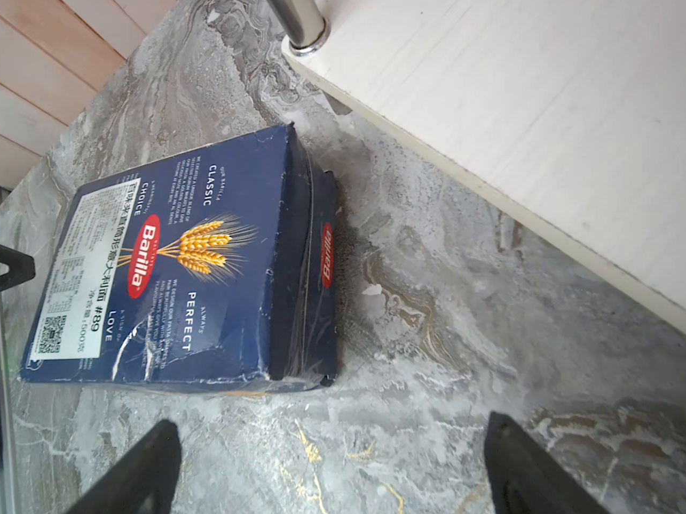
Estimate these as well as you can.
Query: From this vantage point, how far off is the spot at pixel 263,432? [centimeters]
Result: 23.6
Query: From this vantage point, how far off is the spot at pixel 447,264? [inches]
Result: 8.6
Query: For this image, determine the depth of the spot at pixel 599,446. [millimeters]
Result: 169
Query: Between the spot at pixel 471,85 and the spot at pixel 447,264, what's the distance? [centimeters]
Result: 9.5
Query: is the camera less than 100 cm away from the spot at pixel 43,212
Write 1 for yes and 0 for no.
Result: 1
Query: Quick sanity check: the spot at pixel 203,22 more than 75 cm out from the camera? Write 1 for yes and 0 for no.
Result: 0
